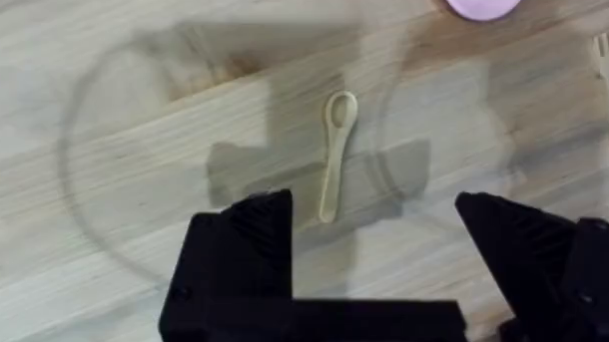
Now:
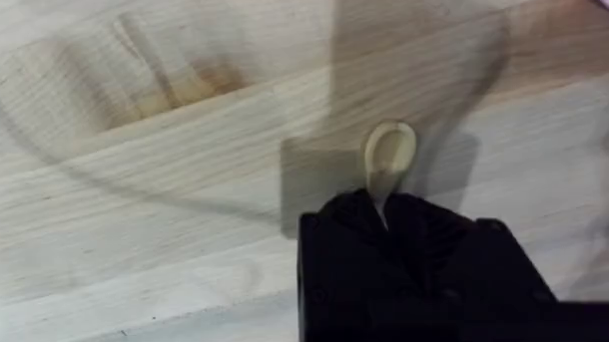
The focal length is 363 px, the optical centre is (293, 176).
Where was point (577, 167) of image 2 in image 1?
[476, 119]
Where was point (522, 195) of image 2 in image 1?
[447, 142]
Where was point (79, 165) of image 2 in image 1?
[147, 129]
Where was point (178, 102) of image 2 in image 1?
[219, 80]
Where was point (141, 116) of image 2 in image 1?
[194, 91]
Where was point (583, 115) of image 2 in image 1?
[469, 83]
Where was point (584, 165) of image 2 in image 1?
[480, 118]
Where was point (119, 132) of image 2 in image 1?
[178, 103]
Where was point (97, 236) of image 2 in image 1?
[151, 190]
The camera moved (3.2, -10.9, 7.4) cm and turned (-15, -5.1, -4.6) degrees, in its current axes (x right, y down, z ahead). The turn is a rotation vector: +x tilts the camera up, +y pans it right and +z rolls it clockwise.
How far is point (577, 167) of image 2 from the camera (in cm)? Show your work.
In image 1: (476, 119)
Lens distortion: small
With the camera's turn undone = (476, 119) rotated by (15, 5.1, 4.6) degrees = (544, 28)
Parallax in y = 28 - 167 = -139 px
Pixels from centre = 28 - 176 = -148 px
Depth = (focal length · move down - pixels from centre · move ahead) / parallax = (363 · (-10.9) - (-148) · 7.4) / (-139) = (-3956.7 - (-1095.2)) / (-139) = -2861.5 / (-139) = 20.6 cm
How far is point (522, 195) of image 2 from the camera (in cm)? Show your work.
In image 1: (447, 142)
Lens distortion: small
With the camera's turn undone = (447, 142) rotated by (15, 5.1, 4.6) degrees = (504, 53)
Parallax in y = 53 - 195 = -142 px
Pixels from centre = 53 - 176 = -123 px
Depth = (focal length · move down - pixels from centre · move ahead) / parallax = (363 · (-10.9) - (-123) · 7.4) / (-142) = (-3956.7 - (-910.2)) / (-142) = -3046.5 / (-142) = 21.5 cm
